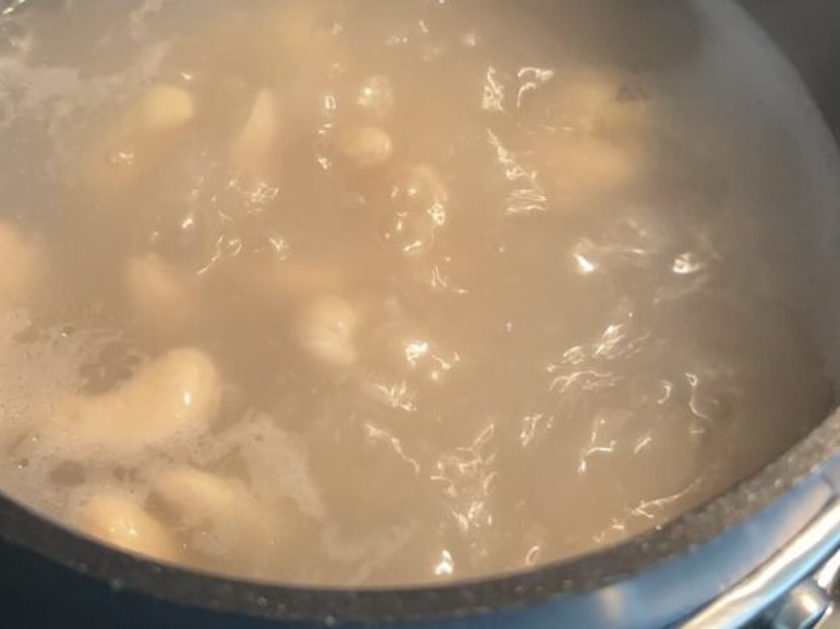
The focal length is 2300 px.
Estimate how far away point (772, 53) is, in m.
0.412
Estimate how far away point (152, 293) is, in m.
0.372
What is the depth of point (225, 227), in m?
0.381
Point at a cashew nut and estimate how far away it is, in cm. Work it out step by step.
Position in the image: (142, 407)
Endpoints: (43, 442), (221, 380)
Apparent size = sqrt((221 - 43)^2 + (442 - 380)^2) = 188 px
Real size ≈ 2.9 cm
Depth = focal length * real size / apparent size = 2300 * 2.9 / 188 = 35.5 cm
